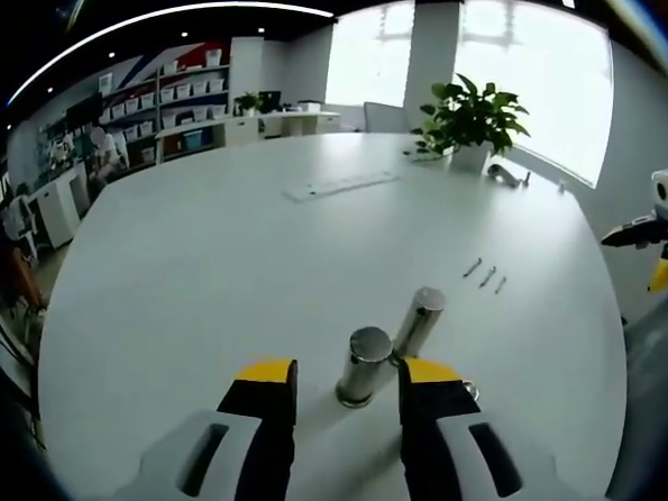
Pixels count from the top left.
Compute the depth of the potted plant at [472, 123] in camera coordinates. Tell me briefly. I'd estimate 24.5 inches.
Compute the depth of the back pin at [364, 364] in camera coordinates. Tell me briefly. I'd estimate 3.9 inches.
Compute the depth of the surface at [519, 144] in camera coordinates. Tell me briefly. I'd estimate 63.9 inches.
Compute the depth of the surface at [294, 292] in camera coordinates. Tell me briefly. I'd estimate 8.3 inches.
